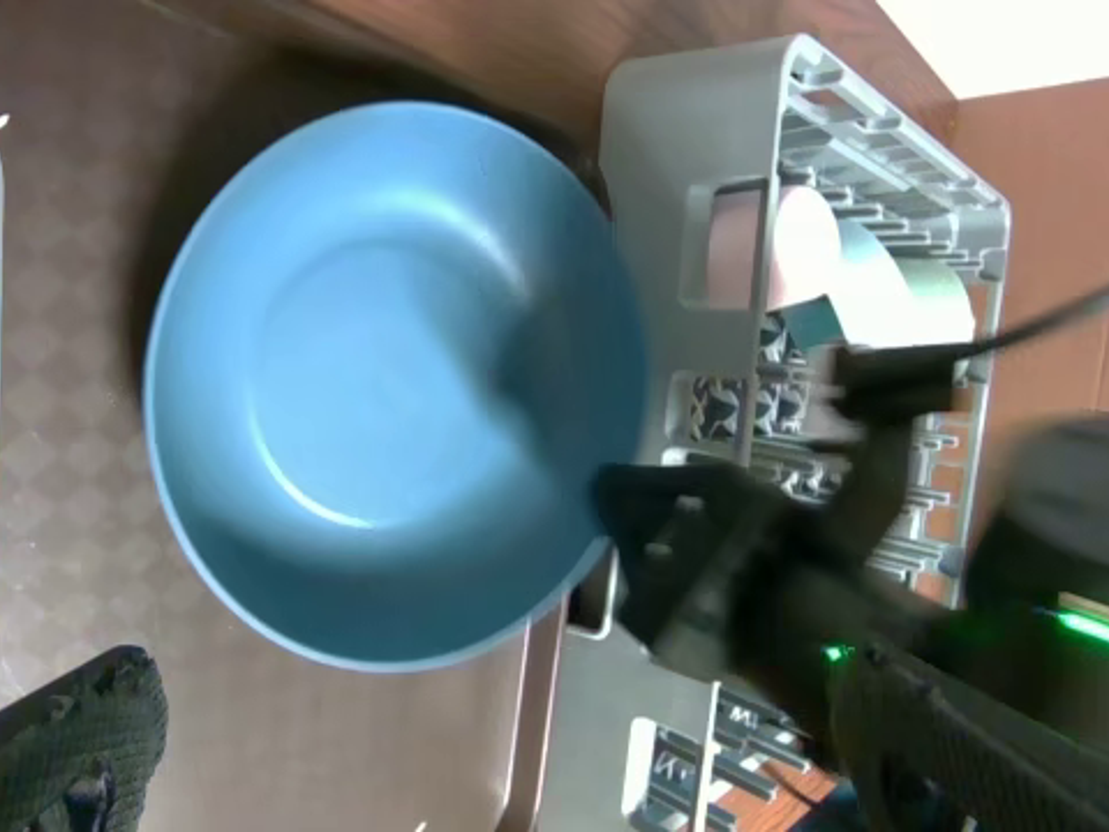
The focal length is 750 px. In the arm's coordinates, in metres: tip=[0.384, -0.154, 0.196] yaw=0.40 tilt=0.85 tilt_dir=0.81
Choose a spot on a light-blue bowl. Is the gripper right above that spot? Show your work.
Light-blue bowl: at (398, 366)
Going straight down, the gripper lands at: (22, 450)
Gap right in the image ≈ 0.130 m
Gap up in the image ≈ 0.021 m
Image right, in the arm's axes = (cos(yaw), sin(yaw)) = (cos(0.40), sin(0.40)) = (0.921, 0.389)
Image up, in the arm's axes = (-sin(yaw), cos(yaw)) = (-0.389, 0.921)
Move = gap right × image right + gap up × image up = 0.130 × (0.921, 0.389) + 0.021 × (-0.389, 0.921) = (0.112, 0.070) m
New position = tip + move = (0.384, -0.154) + (0.112, 0.070) = (0.496, -0.084) m
Distance to move = √(0.112² + 0.070²) = 0.132 m
Lined up (within 0.02 m)? 0.132 ≥ 0.02, so no
